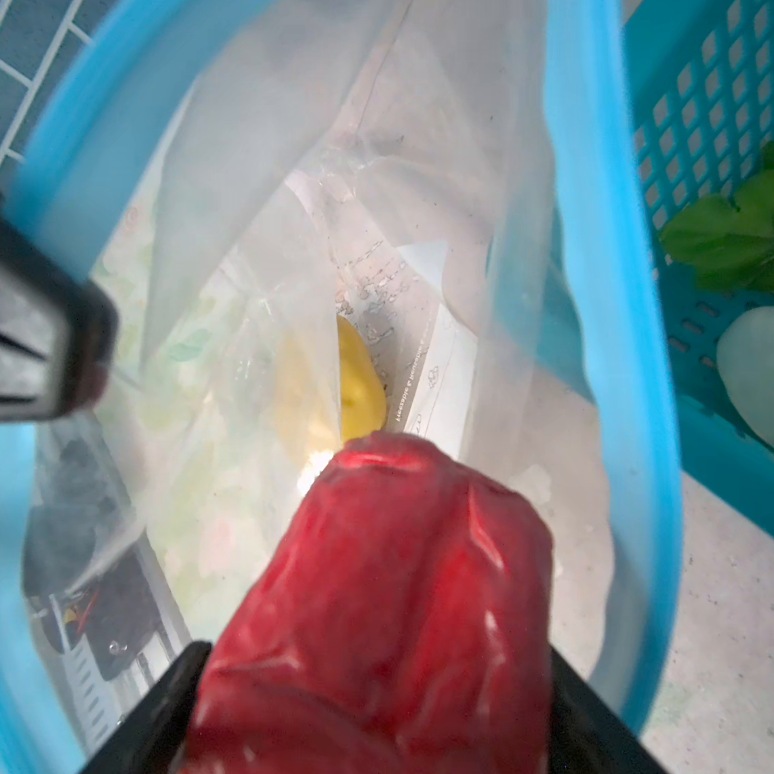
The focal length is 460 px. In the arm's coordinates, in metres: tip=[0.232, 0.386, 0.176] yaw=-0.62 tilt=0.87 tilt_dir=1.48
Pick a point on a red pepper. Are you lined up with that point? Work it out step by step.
Red pepper: pixel (388, 573)
Going straight down, the gripper lands at: (354, 663)
Gap right in the picture ≈ 0.020 m
Gap up in the picture ≈ 0.019 m
Picture right, in the arm's axes = (cos(yaw), sin(yaw)) = (cos(-0.62), sin(-0.62)) = (0.814, -0.581)
Picture up, in the arm's axes = (-sin(yaw), cos(yaw)) = (0.581, 0.814)
Move = gap right × picture right + gap up × picture up = 0.020 × (0.814, -0.581) + 0.019 × (0.581, 0.814) = (0.027, 0.004) m
New position = tip + move = (0.232, 0.386) + (0.027, 0.004) = (0.259, 0.390) m
Length of the move = √(0.027² + 0.004²) = 0.027 m
Lined up (within 0.02 m)? 0.027 ≥ 0.02, so no
